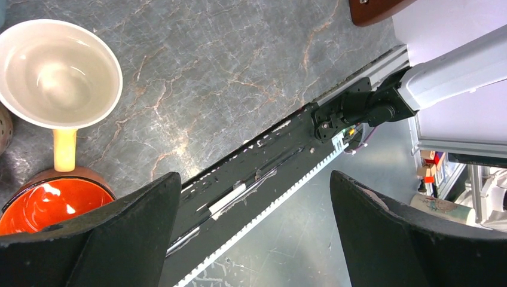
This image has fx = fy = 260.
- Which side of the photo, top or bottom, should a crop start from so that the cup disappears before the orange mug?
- top
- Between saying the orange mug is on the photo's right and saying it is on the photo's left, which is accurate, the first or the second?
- the second
